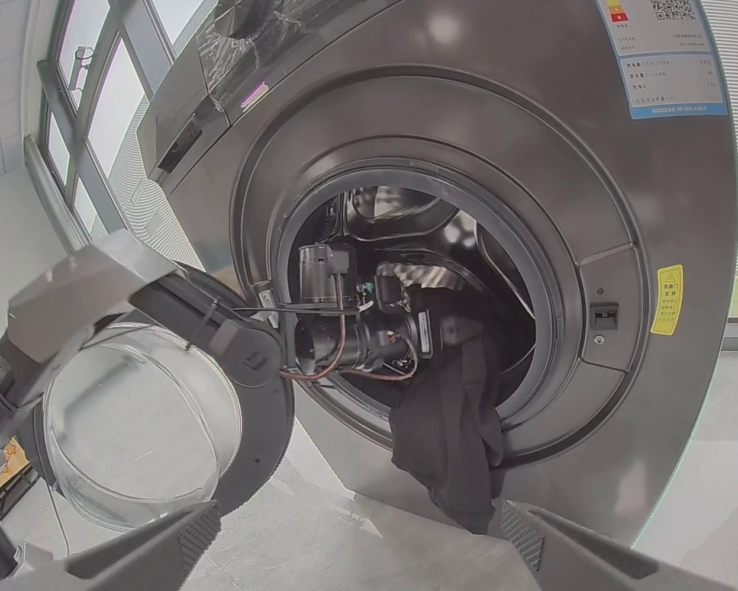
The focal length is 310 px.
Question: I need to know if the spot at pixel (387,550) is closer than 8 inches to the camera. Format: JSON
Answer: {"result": false}

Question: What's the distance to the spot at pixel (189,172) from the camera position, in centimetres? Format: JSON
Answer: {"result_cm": 35}

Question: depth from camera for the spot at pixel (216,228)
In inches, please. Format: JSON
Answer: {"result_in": 15}

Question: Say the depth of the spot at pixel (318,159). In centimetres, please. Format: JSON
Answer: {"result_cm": 27}

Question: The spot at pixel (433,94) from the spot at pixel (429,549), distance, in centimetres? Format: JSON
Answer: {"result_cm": 67}

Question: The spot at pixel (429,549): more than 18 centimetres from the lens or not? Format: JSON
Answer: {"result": true}

